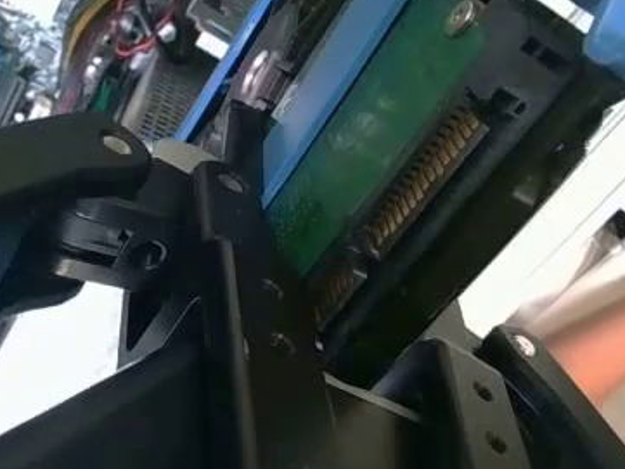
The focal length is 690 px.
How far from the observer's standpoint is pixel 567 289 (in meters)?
0.762

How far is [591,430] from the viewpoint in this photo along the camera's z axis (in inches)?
4.33

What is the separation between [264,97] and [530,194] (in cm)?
8.7

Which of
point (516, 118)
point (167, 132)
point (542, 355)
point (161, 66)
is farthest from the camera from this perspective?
point (161, 66)

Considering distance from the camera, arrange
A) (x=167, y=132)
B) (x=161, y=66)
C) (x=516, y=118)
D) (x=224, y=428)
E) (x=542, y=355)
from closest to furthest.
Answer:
(x=224, y=428)
(x=516, y=118)
(x=542, y=355)
(x=167, y=132)
(x=161, y=66)

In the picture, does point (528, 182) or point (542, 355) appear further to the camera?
point (542, 355)

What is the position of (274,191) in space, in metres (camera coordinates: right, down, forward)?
(-0.008, -0.009, 0.135)

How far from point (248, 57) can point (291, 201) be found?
7.3cm

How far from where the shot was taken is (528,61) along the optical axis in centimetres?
9.4

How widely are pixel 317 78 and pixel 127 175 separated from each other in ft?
0.169

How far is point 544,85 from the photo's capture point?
0.303ft

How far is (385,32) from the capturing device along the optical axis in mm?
124

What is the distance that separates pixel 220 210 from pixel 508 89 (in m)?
0.046

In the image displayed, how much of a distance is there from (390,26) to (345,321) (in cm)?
5.3

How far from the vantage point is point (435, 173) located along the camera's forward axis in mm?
103

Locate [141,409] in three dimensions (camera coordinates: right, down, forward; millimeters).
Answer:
(-19, 19, 75)

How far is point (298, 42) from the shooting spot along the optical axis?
0.548ft

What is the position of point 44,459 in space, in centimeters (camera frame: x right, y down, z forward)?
(-2.5, 2.1, 6.5)

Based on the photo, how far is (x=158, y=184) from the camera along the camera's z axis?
113mm

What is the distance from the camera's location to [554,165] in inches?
3.81

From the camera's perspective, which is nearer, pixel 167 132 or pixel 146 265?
pixel 146 265

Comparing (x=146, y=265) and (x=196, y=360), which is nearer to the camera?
(x=196, y=360)

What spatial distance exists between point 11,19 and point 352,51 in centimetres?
34.9
